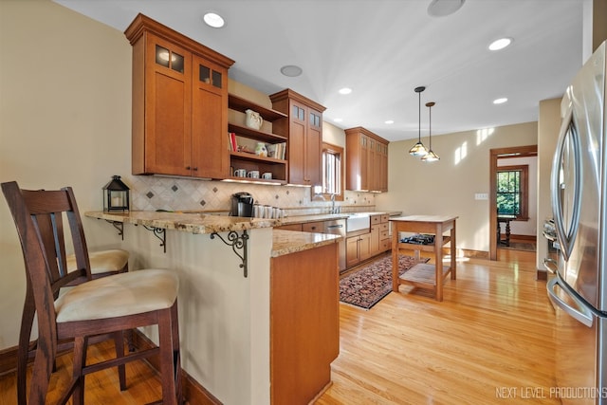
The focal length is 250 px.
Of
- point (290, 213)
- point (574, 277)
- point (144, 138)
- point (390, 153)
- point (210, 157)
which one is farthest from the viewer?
point (390, 153)

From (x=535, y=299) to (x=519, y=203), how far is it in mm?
5391

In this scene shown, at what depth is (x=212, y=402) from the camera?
122 centimetres

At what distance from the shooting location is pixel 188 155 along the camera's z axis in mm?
2246

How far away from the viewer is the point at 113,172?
209cm

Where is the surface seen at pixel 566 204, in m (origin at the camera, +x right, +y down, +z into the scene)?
(1.27, 0.01, 1.18)

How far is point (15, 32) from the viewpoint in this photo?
168cm

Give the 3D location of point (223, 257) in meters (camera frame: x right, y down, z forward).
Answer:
(-0.38, 0.26, 1.16)

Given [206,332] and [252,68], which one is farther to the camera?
[252,68]

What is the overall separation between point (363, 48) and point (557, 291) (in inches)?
90.0

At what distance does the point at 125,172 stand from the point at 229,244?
1.72 meters

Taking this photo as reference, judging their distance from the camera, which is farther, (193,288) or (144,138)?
(144,138)

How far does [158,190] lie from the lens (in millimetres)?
2357

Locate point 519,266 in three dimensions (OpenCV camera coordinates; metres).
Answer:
(3.72, 1.10, 4.25)

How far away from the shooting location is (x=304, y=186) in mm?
3852

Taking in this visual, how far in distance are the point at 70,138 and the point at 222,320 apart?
6.24 ft

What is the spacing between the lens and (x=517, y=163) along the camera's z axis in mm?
6926

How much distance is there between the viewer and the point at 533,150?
4539mm

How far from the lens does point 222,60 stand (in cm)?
243

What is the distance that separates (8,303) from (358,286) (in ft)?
10.3

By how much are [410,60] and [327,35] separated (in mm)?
956

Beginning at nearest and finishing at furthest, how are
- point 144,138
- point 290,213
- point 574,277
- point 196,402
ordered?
point 574,277 < point 196,402 < point 144,138 < point 290,213

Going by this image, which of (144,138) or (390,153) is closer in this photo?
(144,138)
